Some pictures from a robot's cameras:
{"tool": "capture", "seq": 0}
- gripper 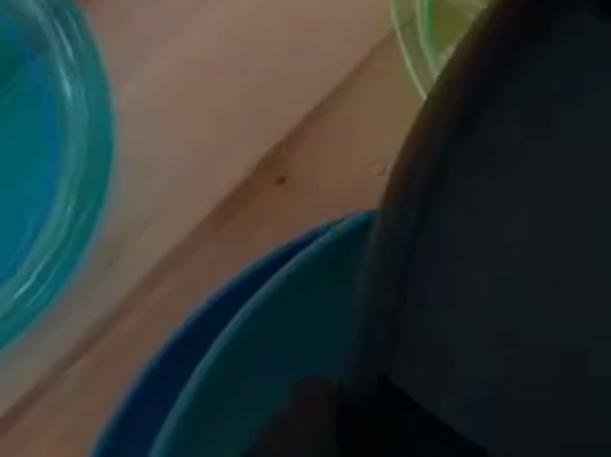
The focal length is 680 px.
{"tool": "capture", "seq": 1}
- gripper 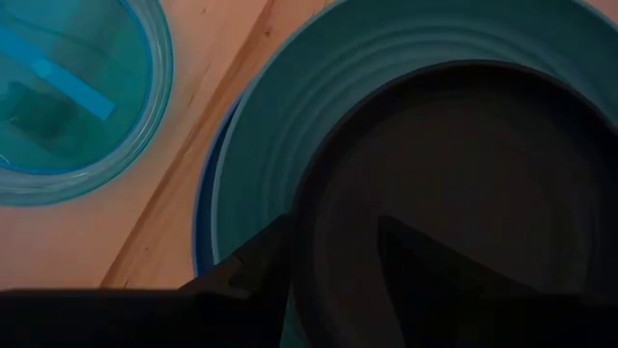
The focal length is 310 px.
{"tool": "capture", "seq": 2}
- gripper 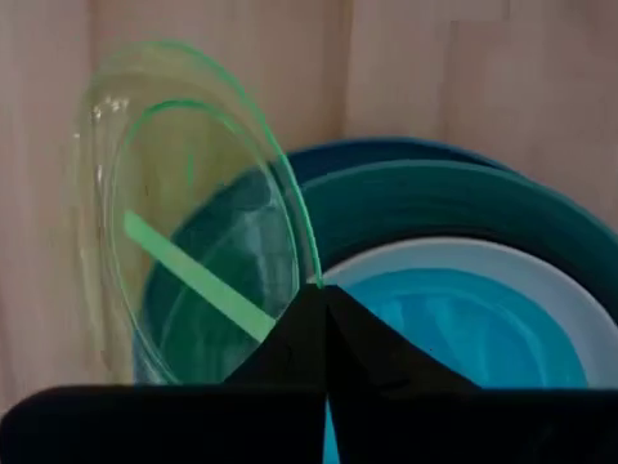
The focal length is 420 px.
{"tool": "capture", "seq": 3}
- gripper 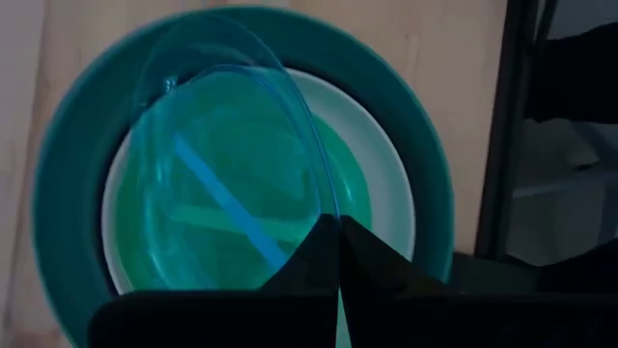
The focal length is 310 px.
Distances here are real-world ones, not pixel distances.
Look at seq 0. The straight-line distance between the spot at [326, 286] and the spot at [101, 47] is 10.5 cm.
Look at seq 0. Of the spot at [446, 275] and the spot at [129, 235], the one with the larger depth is the spot at [129, 235].
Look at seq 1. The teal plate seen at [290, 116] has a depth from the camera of 16.1 cm.
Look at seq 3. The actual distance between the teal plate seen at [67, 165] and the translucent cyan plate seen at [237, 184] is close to 11.2 cm.
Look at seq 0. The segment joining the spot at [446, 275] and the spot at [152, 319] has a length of 11.9 cm.
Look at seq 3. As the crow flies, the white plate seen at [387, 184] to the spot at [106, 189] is 17.1 cm.
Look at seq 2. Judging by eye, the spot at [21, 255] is 24.3 cm from the camera.
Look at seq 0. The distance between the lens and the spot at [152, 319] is 20.5 cm.
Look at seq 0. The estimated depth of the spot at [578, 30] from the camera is 11.2 cm.
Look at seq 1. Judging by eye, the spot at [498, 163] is 16.7 cm from the camera.
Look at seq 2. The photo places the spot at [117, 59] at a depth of 21.6 cm.
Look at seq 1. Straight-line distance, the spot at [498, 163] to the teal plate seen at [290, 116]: 11.4 cm.
